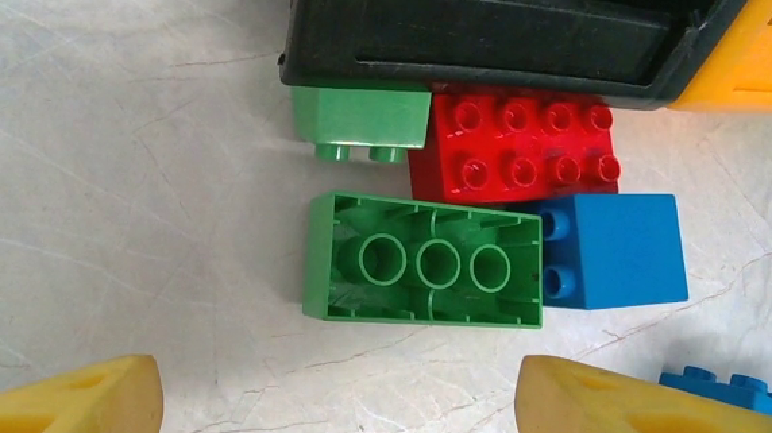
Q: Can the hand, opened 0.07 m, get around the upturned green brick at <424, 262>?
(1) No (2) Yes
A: (2) Yes
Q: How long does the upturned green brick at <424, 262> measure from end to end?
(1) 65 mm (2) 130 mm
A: (1) 65 mm
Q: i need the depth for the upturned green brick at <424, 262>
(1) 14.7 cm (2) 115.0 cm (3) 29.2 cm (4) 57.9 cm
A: (1) 14.7 cm
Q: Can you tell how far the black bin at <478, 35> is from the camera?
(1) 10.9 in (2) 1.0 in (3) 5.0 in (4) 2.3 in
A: (3) 5.0 in
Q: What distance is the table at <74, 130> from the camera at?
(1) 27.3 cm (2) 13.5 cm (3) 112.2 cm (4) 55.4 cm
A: (2) 13.5 cm
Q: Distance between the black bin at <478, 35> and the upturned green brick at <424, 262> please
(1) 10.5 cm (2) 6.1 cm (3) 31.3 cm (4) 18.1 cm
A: (2) 6.1 cm
